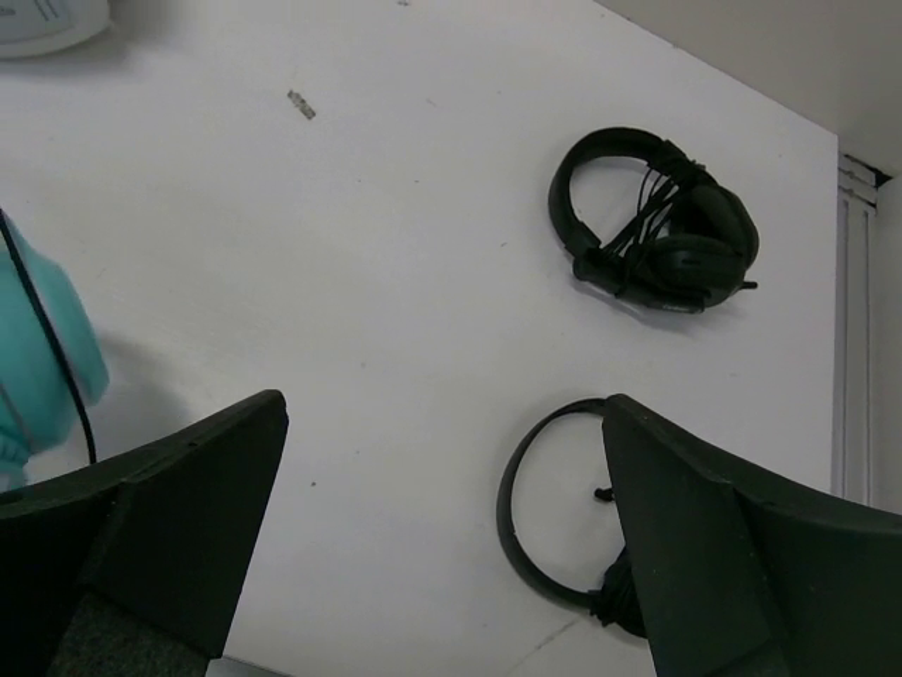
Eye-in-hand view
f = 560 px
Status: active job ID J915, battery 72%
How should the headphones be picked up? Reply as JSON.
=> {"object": "headphones", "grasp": "headband", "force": "gentle", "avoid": "pulling on the bundled cable"}
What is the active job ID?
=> It's J915
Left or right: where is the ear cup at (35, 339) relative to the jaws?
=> Left!
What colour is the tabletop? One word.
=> White
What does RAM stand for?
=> Random access memory
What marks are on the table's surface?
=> It has a few small dark specks and a short greyish-brown mark near the top.
